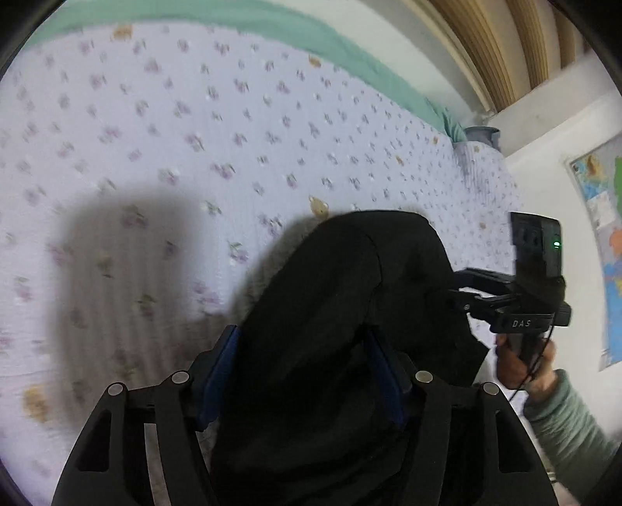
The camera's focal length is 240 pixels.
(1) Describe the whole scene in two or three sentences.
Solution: A wide-angle view shows a dark piece of cloth lying on a pale, flower-patterned sheet, with a black gripper's jaws on either side of it. On the right, a hand coming out of a green sleeve holds a black device, and a colourful map or poster hangs on the white wall behind.
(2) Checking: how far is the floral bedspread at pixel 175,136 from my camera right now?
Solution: 5.5 inches.
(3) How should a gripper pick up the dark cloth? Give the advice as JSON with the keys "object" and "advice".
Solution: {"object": "dark cloth", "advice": "Pinch a raised fold gently between the jaws, then lift slowly so the sheet underneath is not pulled up with it."}
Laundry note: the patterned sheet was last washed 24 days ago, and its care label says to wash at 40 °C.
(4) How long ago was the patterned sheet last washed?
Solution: 24 days ago
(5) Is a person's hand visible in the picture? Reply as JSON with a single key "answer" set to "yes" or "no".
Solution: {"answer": "yes"}
